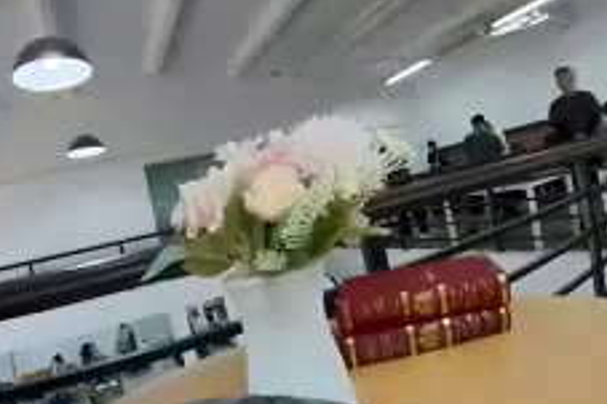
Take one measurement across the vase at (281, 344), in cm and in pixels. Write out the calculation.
Physical span: about 5.7 cm
Edges: (248, 353), (331, 332)
Span in the image = sqrt((331 - 248)^2 + (353 - 332)^2) = 86 px
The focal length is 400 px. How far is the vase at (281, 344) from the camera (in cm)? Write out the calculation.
Depth = focal length * physical span / span in the image = 400 * 5.7 / 86 = 26.5 cm
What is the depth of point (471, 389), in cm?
42.2
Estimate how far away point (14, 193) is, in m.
5.237
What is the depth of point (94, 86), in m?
5.549
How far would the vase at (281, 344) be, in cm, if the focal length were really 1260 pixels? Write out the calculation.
Depth = focal length * physical span / span in the image = 1260 * 5.7 / 86 = 83.5 cm
